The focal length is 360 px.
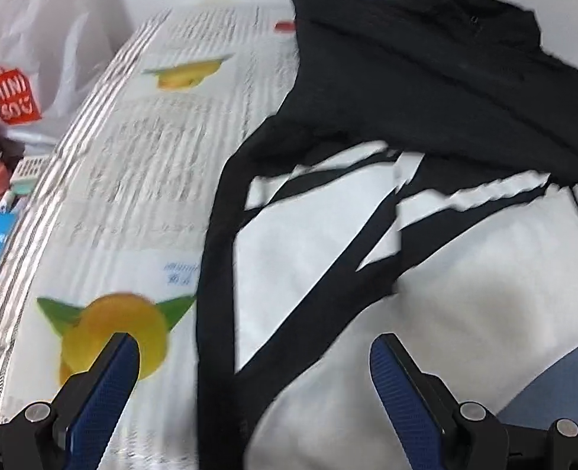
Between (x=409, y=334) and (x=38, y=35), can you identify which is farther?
(x=38, y=35)

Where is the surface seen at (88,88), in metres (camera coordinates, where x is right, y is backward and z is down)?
(-0.271, -0.417, -0.205)

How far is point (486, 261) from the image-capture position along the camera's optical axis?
185 millimetres

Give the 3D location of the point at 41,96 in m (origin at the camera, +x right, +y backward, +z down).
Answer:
(-0.323, -0.376, -0.188)

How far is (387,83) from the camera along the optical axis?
0.29 meters

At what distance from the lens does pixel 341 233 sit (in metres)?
0.18

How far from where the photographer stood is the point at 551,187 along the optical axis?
8.95 inches

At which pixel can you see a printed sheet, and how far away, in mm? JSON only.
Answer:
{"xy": [141, 161], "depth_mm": 228}

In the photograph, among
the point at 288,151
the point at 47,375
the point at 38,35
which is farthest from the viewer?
the point at 38,35

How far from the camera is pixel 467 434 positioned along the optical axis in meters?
0.07

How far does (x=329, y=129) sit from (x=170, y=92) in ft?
0.47

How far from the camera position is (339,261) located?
16.5 cm

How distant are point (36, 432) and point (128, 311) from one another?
0.363 ft

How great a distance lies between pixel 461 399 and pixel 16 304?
23.7 centimetres

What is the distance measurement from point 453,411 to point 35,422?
0.319 ft

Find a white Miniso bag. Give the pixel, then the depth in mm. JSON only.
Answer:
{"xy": [23, 26], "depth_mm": 302}

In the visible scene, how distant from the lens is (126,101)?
10.63 inches

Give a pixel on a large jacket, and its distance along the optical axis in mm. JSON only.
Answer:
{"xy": [467, 280], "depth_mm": 184}

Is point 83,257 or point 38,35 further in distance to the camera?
point 38,35

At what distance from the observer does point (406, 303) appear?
178mm
